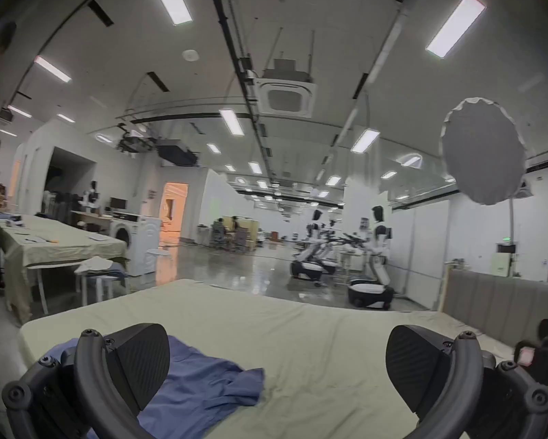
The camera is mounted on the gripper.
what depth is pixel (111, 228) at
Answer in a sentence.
That's 2.18 m.
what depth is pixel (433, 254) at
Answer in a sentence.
That's 2.47 m.
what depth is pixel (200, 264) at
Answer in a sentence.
That's 4.13 m.
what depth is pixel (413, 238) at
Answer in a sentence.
That's 3.17 m.
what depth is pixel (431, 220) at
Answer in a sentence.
That's 2.68 m.
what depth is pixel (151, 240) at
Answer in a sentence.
That's 2.50 m.
